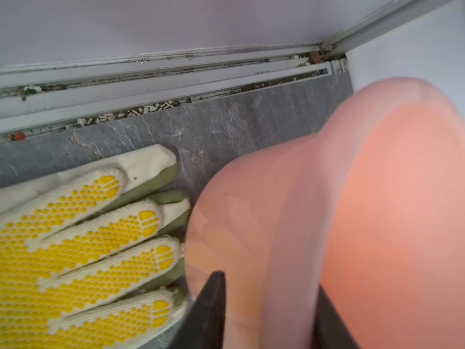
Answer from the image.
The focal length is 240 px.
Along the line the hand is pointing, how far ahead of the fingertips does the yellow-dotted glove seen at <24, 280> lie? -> Roughly 1.3 inches.
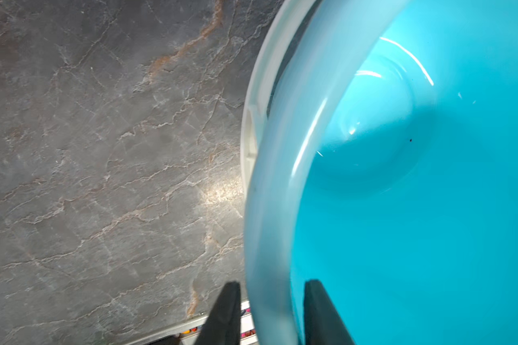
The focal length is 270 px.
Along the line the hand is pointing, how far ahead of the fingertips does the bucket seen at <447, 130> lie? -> Roughly 3.9 inches.
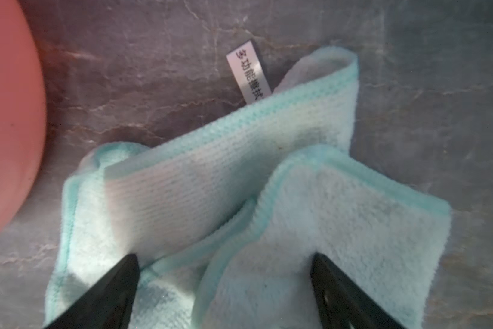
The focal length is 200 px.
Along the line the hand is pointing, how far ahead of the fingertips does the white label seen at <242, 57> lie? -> Roughly 1.5 inches.
